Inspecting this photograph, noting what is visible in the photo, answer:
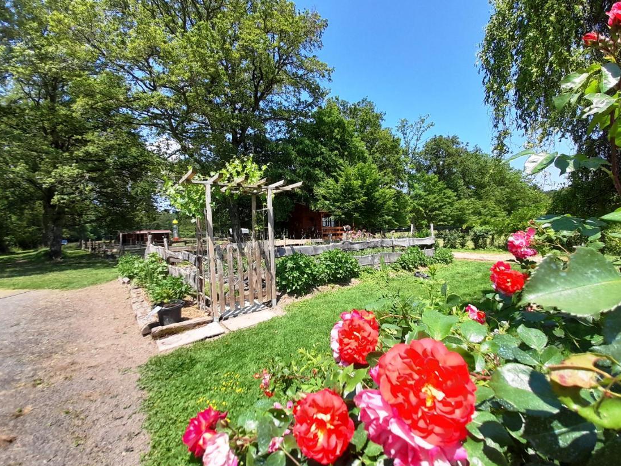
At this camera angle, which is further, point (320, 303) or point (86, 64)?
point (86, 64)

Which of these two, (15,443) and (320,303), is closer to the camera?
(15,443)

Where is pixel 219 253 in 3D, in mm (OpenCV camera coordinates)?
(-1467, 346, 4503)

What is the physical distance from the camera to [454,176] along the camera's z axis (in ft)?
106

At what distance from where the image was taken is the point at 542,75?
147 inches

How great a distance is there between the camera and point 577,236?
2.79 metres

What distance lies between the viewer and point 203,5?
1441cm

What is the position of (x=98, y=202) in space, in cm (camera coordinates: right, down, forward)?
(-1224, -171, 1630)

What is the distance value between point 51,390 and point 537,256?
4509 millimetres

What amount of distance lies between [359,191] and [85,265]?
14438 millimetres

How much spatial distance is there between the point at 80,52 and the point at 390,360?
1687cm

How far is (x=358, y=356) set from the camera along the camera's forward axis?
0.81 metres

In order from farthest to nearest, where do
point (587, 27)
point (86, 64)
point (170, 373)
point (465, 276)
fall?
point (86, 64), point (465, 276), point (587, 27), point (170, 373)

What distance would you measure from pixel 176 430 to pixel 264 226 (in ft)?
13.4

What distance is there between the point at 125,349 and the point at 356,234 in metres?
8.42

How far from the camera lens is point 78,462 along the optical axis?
2020mm

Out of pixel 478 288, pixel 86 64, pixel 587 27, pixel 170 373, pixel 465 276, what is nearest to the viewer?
pixel 170 373

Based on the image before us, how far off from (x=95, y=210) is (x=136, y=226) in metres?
4.32

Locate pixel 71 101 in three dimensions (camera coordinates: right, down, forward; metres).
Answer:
(-12.16, -6.67, 14.48)

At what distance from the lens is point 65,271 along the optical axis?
38.5 feet

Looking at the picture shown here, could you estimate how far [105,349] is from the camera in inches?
154

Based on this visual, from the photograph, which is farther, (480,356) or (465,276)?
(465,276)

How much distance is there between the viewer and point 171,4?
46.5 ft
